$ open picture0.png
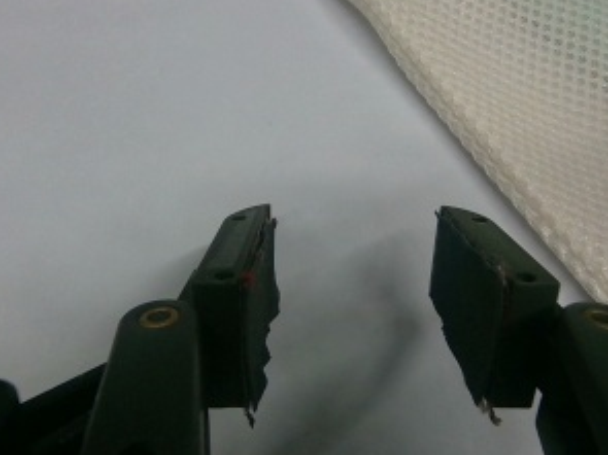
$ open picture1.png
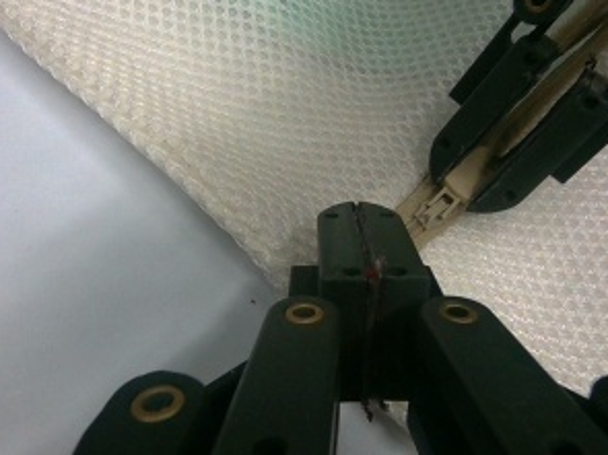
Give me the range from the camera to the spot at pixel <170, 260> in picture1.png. The spot at pixel <170, 260> in picture1.png sits about 11 centimeters away.
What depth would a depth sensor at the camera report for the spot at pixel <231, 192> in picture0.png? 13 centimeters, roughly.
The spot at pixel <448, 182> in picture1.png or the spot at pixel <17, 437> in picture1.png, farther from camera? It would be the spot at pixel <448, 182> in picture1.png.
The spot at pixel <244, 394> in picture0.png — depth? Around 7 centimeters.
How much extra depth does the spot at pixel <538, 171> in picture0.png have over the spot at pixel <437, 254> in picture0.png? By about 4 centimeters.
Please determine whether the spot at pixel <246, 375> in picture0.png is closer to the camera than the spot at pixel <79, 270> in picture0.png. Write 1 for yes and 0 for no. 1
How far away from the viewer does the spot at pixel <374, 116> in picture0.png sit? The camera is 15 centimeters from the spot at pixel <374, 116> in picture0.png.
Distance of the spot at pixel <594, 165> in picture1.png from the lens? Approximately 14 centimeters.
